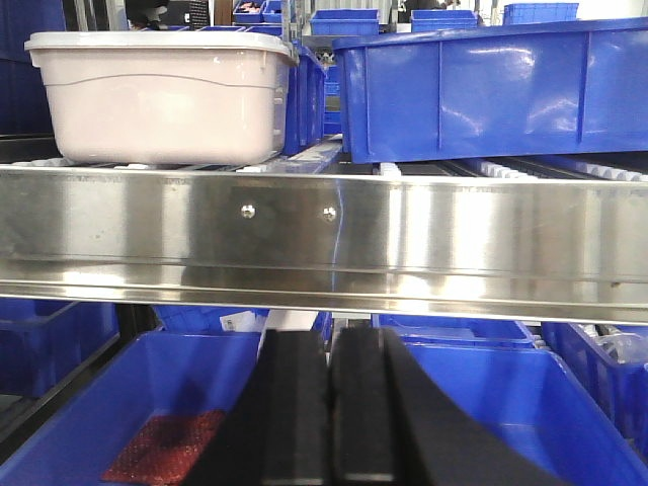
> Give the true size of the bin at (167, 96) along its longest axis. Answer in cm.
28.3cm
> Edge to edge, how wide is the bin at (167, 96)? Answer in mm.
157mm
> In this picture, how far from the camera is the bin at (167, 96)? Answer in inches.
23.3in
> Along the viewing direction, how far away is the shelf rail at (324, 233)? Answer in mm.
354mm
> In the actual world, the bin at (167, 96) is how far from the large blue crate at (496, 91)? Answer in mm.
420mm
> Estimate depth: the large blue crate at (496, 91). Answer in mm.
670mm
